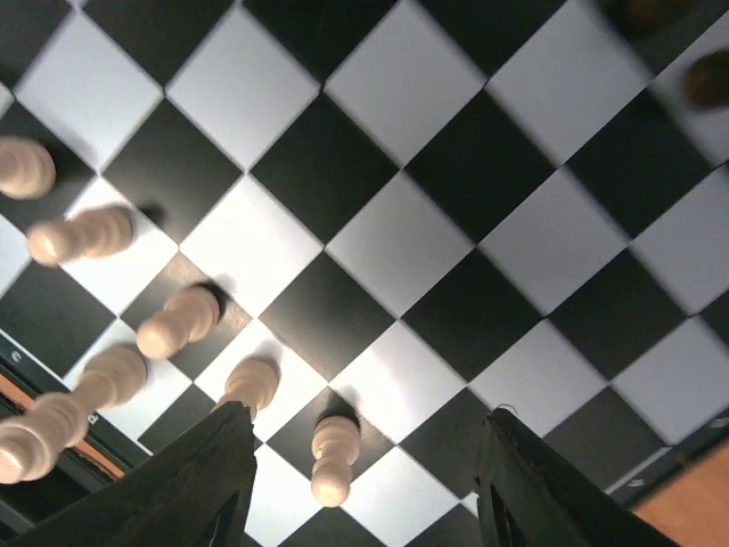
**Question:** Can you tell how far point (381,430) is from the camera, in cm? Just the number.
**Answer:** 14.8

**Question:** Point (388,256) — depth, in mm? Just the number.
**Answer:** 134

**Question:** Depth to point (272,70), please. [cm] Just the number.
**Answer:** 12.3

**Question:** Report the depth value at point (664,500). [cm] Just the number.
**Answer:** 16.8

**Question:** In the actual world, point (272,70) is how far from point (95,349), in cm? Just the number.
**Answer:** 10.5

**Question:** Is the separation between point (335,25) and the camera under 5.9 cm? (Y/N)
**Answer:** N

